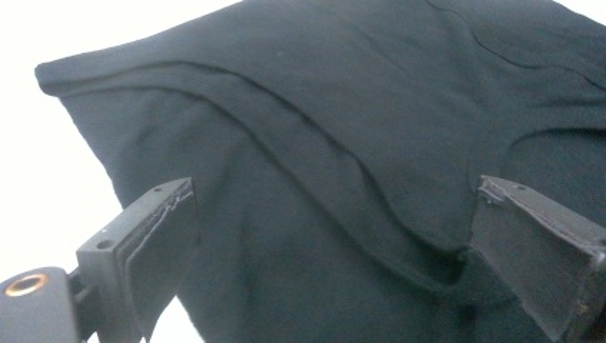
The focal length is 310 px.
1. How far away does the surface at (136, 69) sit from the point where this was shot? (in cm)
about 20.6 centimetres
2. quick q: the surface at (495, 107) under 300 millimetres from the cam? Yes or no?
yes
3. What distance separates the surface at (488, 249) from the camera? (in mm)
about 87 millimetres
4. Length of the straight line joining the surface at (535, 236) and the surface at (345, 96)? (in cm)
about 14.8 centimetres
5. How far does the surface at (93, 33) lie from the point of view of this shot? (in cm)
about 22.3 centimetres
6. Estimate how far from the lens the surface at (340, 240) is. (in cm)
about 15.0 centimetres
